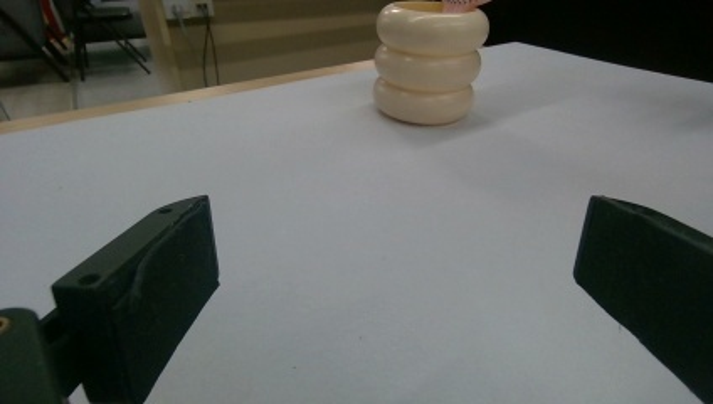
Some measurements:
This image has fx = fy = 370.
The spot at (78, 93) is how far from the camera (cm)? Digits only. 236.7
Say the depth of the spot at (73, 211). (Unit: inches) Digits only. 9.2
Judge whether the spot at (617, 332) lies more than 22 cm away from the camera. no
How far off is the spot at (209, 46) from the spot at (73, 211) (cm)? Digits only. 138.5
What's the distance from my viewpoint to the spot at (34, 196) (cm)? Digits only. 24.5
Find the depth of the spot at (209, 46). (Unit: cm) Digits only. 141.2
